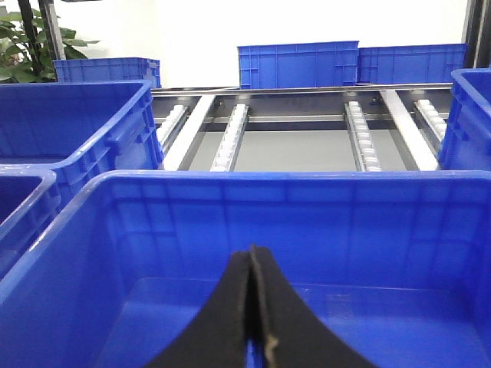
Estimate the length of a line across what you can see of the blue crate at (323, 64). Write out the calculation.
Real size ≈ 41.4 cm
Edges: (239, 68), (356, 63)
Size in the image = √((356 - 239)² + (68 - 63)²) = 117 px
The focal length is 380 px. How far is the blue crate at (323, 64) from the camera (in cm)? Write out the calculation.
Distance from the camera = focal length · real size / size in the image = 380 · 41.4 / 117 = 134.5 cm
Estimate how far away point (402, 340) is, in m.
0.40
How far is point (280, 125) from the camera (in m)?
1.05
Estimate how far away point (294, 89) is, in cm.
105.3
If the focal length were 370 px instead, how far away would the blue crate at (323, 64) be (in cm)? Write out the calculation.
Distance from the camera = focal length · real size / size in the image = 370 · 41.4 / 117 = 130.9 cm
